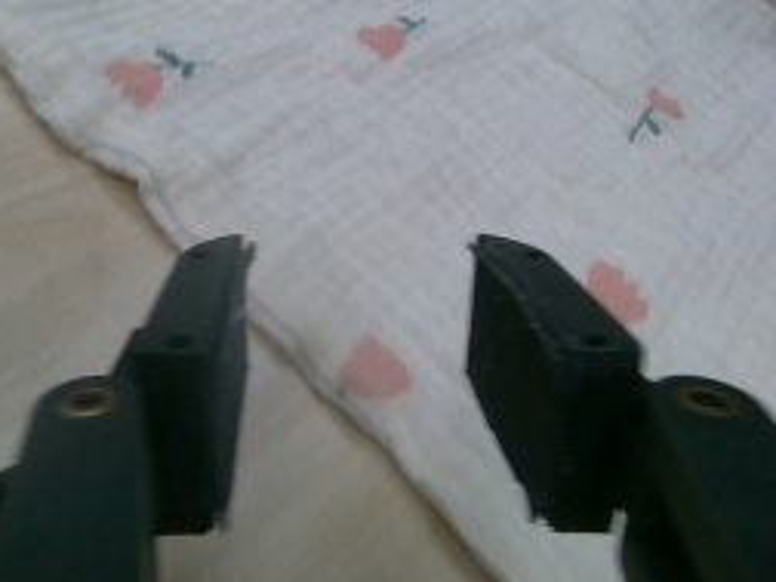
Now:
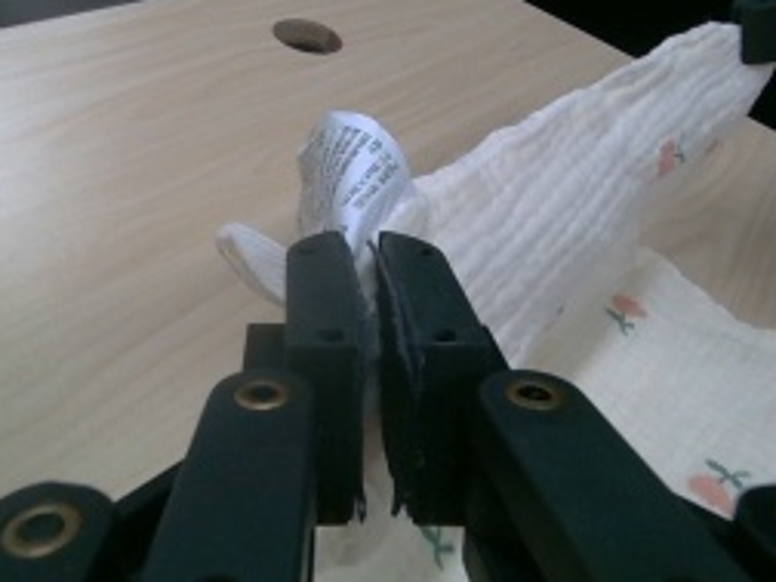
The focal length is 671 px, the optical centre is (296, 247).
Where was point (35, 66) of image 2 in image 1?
out of view
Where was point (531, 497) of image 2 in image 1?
on the gripper
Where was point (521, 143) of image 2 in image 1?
moved
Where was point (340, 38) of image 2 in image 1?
out of view
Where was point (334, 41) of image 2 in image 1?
out of view
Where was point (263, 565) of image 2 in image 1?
on the gripper
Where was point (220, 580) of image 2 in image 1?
on the gripper
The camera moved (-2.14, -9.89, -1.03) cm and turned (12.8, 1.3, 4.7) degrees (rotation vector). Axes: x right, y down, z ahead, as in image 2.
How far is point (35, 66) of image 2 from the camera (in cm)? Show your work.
Same point in image 1: out of view, so can't triangulate
Estimated depth: about 36.8 cm
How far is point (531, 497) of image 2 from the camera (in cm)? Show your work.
Same point in image 1: it moves with the camera, so can't triangulate
Estimated depth: about 5.8 cm
